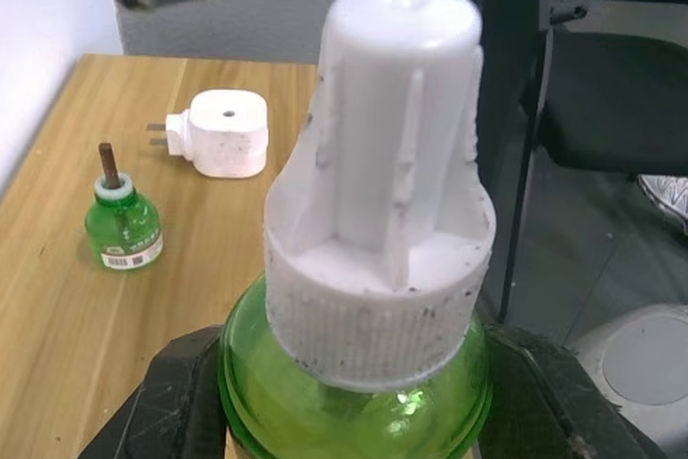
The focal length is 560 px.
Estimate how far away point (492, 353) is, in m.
0.081
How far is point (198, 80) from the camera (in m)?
0.501
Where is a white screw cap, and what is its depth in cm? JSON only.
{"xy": [393, 188], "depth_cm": 5.7}
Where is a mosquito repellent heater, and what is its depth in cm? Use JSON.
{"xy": [215, 132], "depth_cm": 38.5}
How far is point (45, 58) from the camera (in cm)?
43.0
